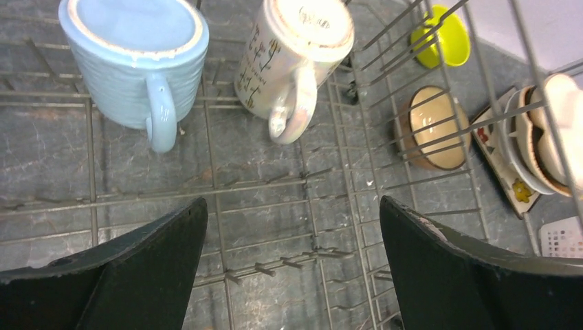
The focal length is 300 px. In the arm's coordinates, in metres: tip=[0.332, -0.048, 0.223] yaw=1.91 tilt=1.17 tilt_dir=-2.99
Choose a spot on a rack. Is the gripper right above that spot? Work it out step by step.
Rack: pixel (294, 271)
Where the gripper would land: (217, 224)
Gap right in the picture ≈ 0.097 m
Gap up in the picture ≈ -0.055 m
Picture right, in the arm's axes = (cos(yaw), sin(yaw)) = (cos(1.91), sin(1.91)) = (-0.333, 0.943)
Picture up, in the arm's axes = (-sin(yaw), cos(yaw)) = (-0.943, -0.333)
Move = gap right × picture right + gap up × picture up = 0.097 × (-0.333, 0.943) + (-0.055) × (-0.943, -0.333) = (0.020, 0.110) m
Goal = tip + move = (0.332, -0.048) + (0.020, 0.110) = (0.352, 0.062) m
Distance to move = √(0.020² + 0.110²) = 0.112 m
Lined up (within 0.02 m)? 0.112 ≥ 0.02, so no
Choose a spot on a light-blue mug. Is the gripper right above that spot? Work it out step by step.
Light-blue mug: pixel (138, 39)
Where the gripper would land: (217, 224)
Gap right in the picture ≈ -0.087 m
Gap up in the picture ≈ 0.122 m
Picture right, in the arm's axes = (cos(yaw), sin(yaw)) = (cos(1.91), sin(1.91)) = (-0.333, 0.943)
Picture up, in the arm's axes = (-sin(yaw), cos(yaw)) = (-0.943, -0.333)
Move = gap right × picture right + gap up × picture up = -0.087 × (-0.333, 0.943) + 0.122 × (-0.943, -0.333) = (-0.086, -0.123) m
Goal = tip + move = (0.332, -0.048) + (-0.086, -0.123) = (0.246, -0.171) m
Distance to move = √((-0.086)² + (-0.123)²) = 0.150 m
Lined up (within 0.02 m)? 0.150 ≥ 0.02, so no
